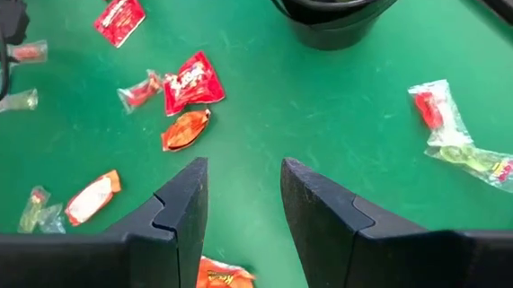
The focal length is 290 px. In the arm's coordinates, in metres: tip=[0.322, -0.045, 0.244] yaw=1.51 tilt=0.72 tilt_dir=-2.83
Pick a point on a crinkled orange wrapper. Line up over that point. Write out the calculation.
Crinkled orange wrapper: at (184, 131)
Spot straight below the gripper: (300, 203)
Gap right in the picture ≈ -0.137 m
Gap up in the picture ≈ 0.090 m
Picture right, in the arm's axes = (cos(yaw), sin(yaw)) = (cos(1.51), sin(1.51)) = (0.061, 0.998)
Picture up, in the arm's axes = (-sin(yaw), cos(yaw)) = (-0.998, 0.061)
Move = gap right * picture right + gap up * picture up = -0.137 * (0.061, 0.998) + 0.090 * (-0.998, 0.061) = (-0.098, -0.131) m
Goal = tip + move = (0.322, -0.045) + (-0.098, -0.131) = (0.224, -0.176) m
Length of the move = sqrt((-0.098)^2 + (-0.131)^2) = 0.164 m
Already lined up (within 0.02 m)? 0.164 >= 0.02, so no
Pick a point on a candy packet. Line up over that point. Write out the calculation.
Candy packet: at (134, 95)
Spot straight below the gripper: (300, 203)
Gap right in the picture ≈ -0.213 m
Gap up in the picture ≈ 0.146 m
Picture right, in the arm's axes = (cos(yaw), sin(yaw)) = (cos(1.51), sin(1.51)) = (0.061, 0.998)
Picture up, in the arm's axes = (-sin(yaw), cos(yaw)) = (-0.998, 0.061)
Move = gap right * picture right + gap up * picture up = -0.213 * (0.061, 0.998) + 0.146 * (-0.998, 0.061) = (-0.159, -0.204) m
Goal = tip + move = (0.322, -0.045) + (-0.159, -0.204) = (0.163, -0.249) m
Length of the move = sqrt((-0.159)^2 + (-0.204)^2) = 0.259 m
Already lined up (within 0.02 m)? 0.259 >= 0.02, so no
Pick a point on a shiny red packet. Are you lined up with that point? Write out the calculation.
Shiny red packet: at (122, 17)
Spot straight below the gripper: (300, 203)
Gap right in the picture ≈ -0.251 m
Gap up in the picture ≈ 0.285 m
Picture right, in the arm's axes = (cos(yaw), sin(yaw)) = (cos(1.51), sin(1.51)) = (0.061, 0.998)
Picture up, in the arm's axes = (-sin(yaw), cos(yaw)) = (-0.998, 0.061)
Move = gap right * picture right + gap up * picture up = -0.251 * (0.061, 0.998) + 0.285 * (-0.998, 0.061) = (-0.300, -0.233) m
Goal = tip + move = (0.322, -0.045) + (-0.300, -0.233) = (0.022, -0.278) m
Length of the move = sqrt((-0.300)^2 + (-0.233)^2) = 0.380 m
Lined up (within 0.02 m)? 0.380 >= 0.02, so no
